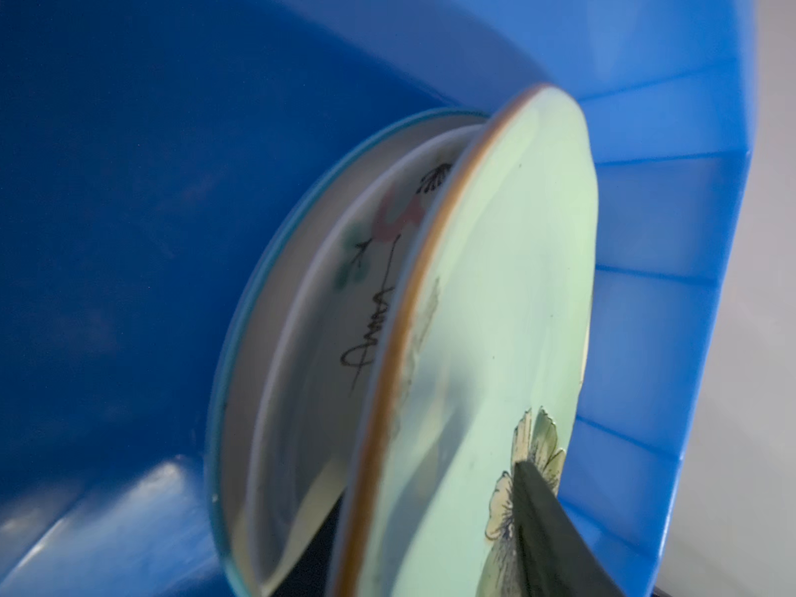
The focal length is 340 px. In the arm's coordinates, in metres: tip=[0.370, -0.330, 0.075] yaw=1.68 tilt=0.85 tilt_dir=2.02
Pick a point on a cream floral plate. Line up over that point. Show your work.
Cream floral plate: pixel (420, 467)
Going straight down, the gripper lands at: (437, 488)
Error right in the image ≈ -0.010 m
Error up in the image ≈ 0.015 m
Image right, in the arm's axes = (cos(yaw), sin(yaw)) = (cos(1.68), sin(1.68)) = (-0.109, 0.994)
Image up, in the arm's axes = (-sin(yaw), cos(yaw)) = (-0.994, -0.109)
Move = error right × image right + error up × image up = -0.010 × (-0.109, 0.994) + 0.015 × (-0.994, -0.109) = (-0.014, -0.012) m
New position = tip + move = (0.370, -0.330) + (-0.014, -0.012) = (0.356, -0.342) m
Length of the move = √((-0.014)² + (-0.012)²) = 0.018 m
Already lined up (within 0.02 m)? 0.018 < 0.02, so yes
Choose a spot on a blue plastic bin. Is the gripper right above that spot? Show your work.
Blue plastic bin: pixel (151, 123)
Going straight down, the gripper lands at: (437, 488)
Error right in the image ≈ -0.043 m
Error up in the image ≈ 0.089 m
Image right, in the arm's axes = (cos(yaw), sin(yaw)) = (cos(1.68), sin(1.68)) = (-0.109, 0.994)
Image up, in the arm's axes = (-sin(yaw), cos(yaw)) = (-0.994, -0.109)
Move = error right × image right + error up × image up = -0.043 × (-0.109, 0.994) + 0.089 × (-0.994, -0.109) = (-0.084, -0.052) m
New position = tip + move = (0.370, -0.330) + (-0.084, -0.052) = (0.286, -0.382) m
Length of the move = √((-0.084)² + (-0.052)²) = 0.099 m
Lined up (within 0.02 m)? 0.099 ≥ 0.02, so no
